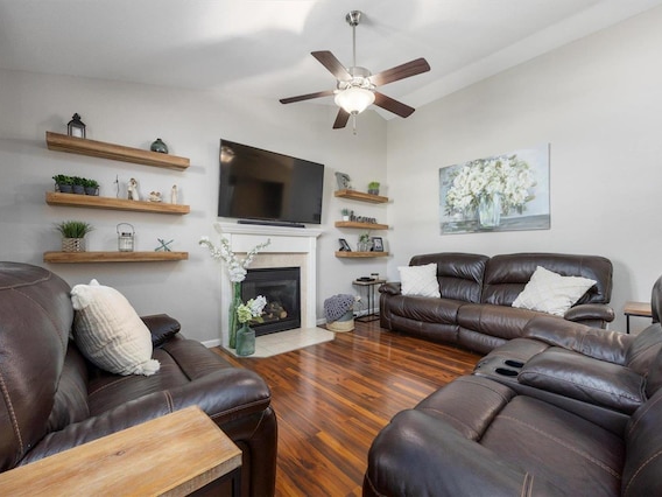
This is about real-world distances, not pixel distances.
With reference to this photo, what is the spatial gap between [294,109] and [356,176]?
1.34 meters

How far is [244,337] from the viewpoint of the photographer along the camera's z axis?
2.85m

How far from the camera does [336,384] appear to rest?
2.28 metres

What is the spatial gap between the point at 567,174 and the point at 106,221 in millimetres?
4573

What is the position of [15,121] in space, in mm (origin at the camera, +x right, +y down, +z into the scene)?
(-2416, -967, 2256)

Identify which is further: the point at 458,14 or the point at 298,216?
the point at 298,216

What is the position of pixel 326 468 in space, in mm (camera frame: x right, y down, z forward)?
(-20, 1069, 1430)

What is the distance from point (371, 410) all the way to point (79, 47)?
129 inches

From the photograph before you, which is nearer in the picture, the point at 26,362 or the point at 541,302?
the point at 26,362

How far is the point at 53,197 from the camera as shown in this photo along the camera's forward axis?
7.36ft

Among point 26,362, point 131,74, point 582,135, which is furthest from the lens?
point 582,135

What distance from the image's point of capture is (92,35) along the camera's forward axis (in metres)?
2.04

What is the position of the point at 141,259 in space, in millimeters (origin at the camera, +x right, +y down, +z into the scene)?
(-1674, 100, 2601)

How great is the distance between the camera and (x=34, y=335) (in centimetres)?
76

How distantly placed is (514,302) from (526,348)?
1.63 metres

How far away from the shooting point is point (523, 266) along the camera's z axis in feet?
10.4

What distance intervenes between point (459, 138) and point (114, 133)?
3991mm

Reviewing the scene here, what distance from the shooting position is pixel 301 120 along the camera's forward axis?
392cm

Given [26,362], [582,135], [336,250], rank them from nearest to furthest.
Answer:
1. [26,362]
2. [582,135]
3. [336,250]

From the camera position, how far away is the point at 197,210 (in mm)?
3099

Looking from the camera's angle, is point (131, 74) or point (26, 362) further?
point (131, 74)

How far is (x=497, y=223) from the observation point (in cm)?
367

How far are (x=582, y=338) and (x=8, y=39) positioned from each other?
3932 millimetres
